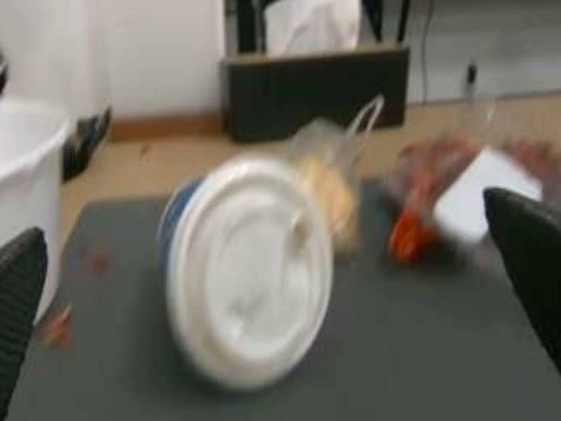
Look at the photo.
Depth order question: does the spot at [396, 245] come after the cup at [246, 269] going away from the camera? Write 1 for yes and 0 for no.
1
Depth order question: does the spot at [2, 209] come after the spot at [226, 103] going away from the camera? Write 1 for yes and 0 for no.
0
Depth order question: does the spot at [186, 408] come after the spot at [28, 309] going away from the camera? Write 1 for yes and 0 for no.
1
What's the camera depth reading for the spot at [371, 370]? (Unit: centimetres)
The spot at [371, 370] sits about 30.0 centimetres away.
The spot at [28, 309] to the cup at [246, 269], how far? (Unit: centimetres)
roughly 16.5 centimetres
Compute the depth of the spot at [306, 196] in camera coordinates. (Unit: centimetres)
The depth is 28.3 centimetres.
